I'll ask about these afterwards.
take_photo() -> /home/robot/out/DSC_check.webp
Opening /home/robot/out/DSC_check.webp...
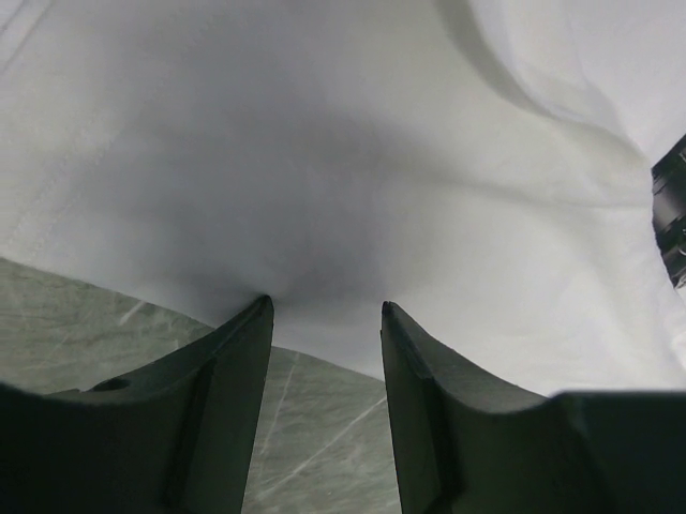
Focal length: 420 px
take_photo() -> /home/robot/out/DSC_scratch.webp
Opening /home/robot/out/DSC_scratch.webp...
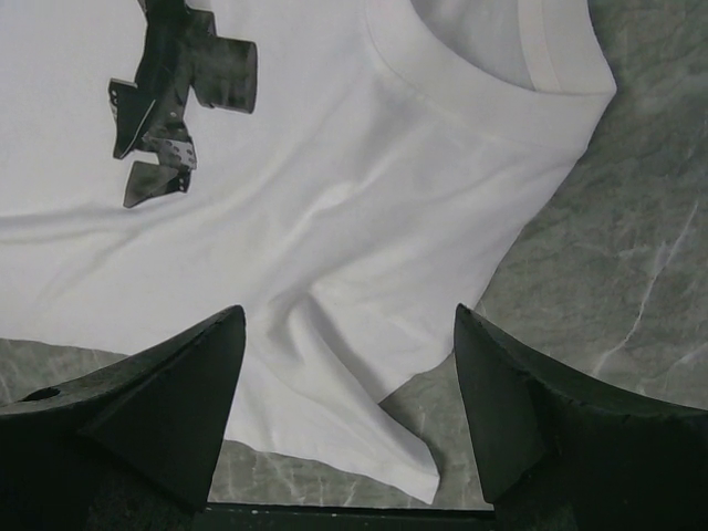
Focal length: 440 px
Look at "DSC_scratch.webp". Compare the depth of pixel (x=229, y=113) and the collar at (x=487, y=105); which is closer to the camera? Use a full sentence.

Pixel (x=229, y=113) and the collar at (x=487, y=105) differ in depth, and the closer of them is the collar at (x=487, y=105).

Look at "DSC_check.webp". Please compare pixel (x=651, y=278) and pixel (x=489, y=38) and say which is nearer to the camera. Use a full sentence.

Of pixel (x=651, y=278) and pixel (x=489, y=38), nearest the camera position is pixel (x=489, y=38).

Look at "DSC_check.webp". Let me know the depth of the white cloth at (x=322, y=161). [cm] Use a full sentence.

The z-distance from the camera to the white cloth at (x=322, y=161) is 12.3 centimeters.

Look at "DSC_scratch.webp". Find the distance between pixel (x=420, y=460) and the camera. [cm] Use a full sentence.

The distance from the camera to pixel (x=420, y=460) is 29.7 centimeters.

